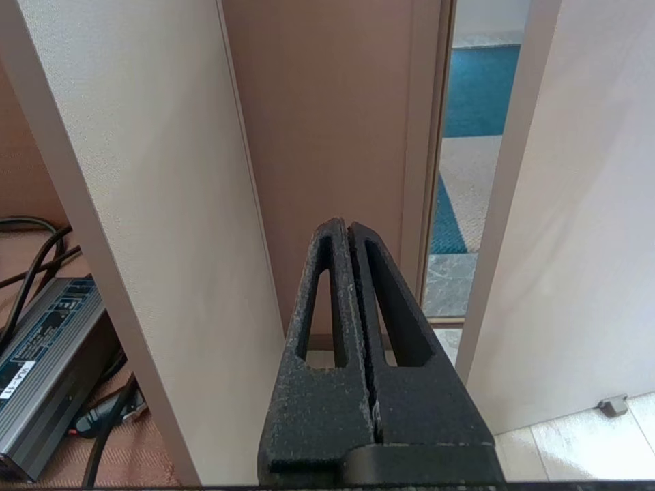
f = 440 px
<question>Depth to pixel 123,248, please. (in cm) Use a full sentence.</question>
<answer>Along the camera's viewing axis, pixel 123,248 is 29.6 cm out.</answer>
<question>Any idea how far pixel 174,360 is from pixel 561,224 in cm? Use a full sentence.</question>
<answer>distance from pixel 174,360 to pixel 561,224 is roughly 48.0 cm</answer>
<question>What's the camera's distance to pixel 562,331 in cm? Use a full sentence.</question>
<answer>Measured from the camera, pixel 562,331 is 67.0 cm away.</answer>
<question>how much further is pixel 561,224 than pixel 134,361 from the cam
(in cm) Use a full sentence.</question>
<answer>From the viewpoint, pixel 561,224 is farther than pixel 134,361 by approximately 22.8 cm.</answer>
